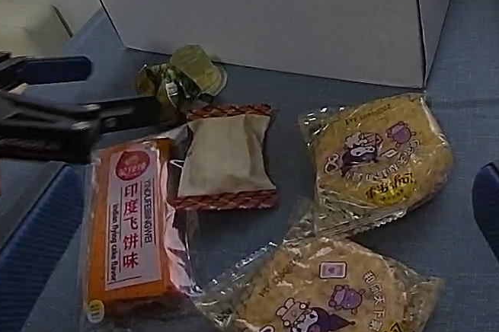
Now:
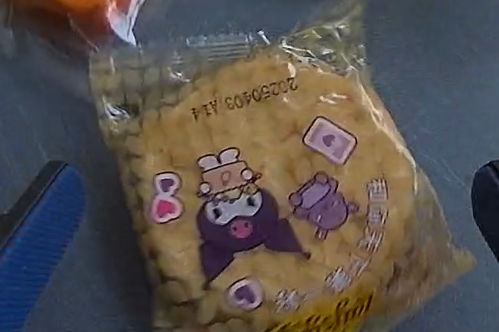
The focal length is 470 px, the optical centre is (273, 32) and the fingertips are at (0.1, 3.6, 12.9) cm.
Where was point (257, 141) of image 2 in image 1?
[298, 290]
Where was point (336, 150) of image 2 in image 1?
[338, 272]
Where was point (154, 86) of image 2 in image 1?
[233, 295]
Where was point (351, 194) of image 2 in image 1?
[358, 286]
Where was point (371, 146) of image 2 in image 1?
[355, 261]
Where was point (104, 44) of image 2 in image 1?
[187, 301]
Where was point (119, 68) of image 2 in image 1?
[211, 296]
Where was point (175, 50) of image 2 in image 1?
[232, 274]
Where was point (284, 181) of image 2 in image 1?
[321, 299]
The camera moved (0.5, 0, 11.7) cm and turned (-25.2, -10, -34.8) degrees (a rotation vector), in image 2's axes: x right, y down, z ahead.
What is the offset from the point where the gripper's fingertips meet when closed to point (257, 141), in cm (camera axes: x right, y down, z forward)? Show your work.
Same point in image 1: (298, 290)
Lens distortion: too large to triangulate
Depth by eye ≈ 12.5 cm
Right of the camera = (x - centre x) × depth / focal length = (257 - 273) × 12.5 / 470 = -0.4 cm
Down from the camera = (y - centre y) × depth / focal length = (141 - 32) × 12.5 / 470 = 2.9 cm
Offset = (right, down, depth) - fingertips = (-0.4, 2.9, 12.5) - (0.1, 3.6, 12.9) = (-0.5, -0.7, -0.4) cm
Between the fingers? yes
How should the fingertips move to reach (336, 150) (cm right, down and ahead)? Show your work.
Same point in image 1: (338, 272)
Lens distortion: too large to triangulate
Depth by eye ≈ 12.4 cm
Right of the camera = (x - centre x) × depth / focal length = (336 - 273) × 12.4 / 470 = 1.7 cm
Down from the camera = (y - centre y) × depth / focal length = (150 - 32) × 12.4 / 470 = 3.1 cm
Offset = (right, down, depth) - fingertips = (1.7, 3.1, 12.4) - (0.1, 3.6, 12.9) = (1.6, -0.5, -0.5) cm
Between the fingers? yes
